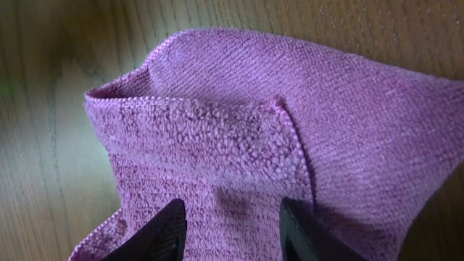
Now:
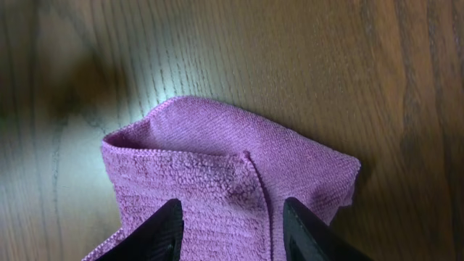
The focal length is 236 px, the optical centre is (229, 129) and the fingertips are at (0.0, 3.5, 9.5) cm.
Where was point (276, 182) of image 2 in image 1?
[331, 136]
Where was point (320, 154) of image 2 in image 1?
[413, 84]
